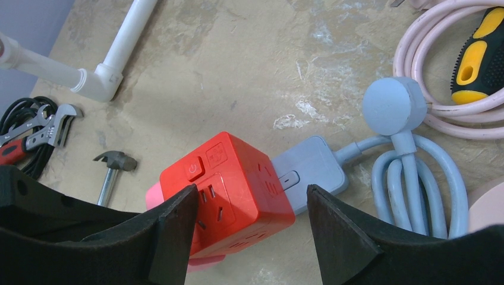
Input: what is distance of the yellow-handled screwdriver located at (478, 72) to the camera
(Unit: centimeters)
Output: About 15.1 cm from the camera.
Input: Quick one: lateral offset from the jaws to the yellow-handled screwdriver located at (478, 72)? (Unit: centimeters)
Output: I'd say 13.4 cm right.
